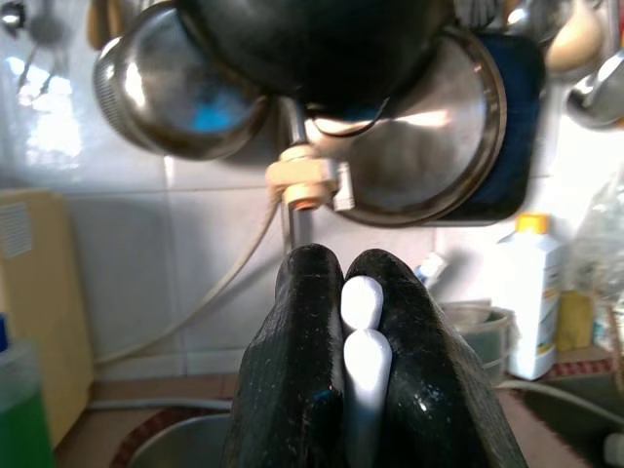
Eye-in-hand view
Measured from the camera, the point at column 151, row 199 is 20.7 in away.
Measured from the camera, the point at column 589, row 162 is 23.7 in away.
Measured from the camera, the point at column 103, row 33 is 18.1 in away.
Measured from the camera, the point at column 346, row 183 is 14.2 in away.
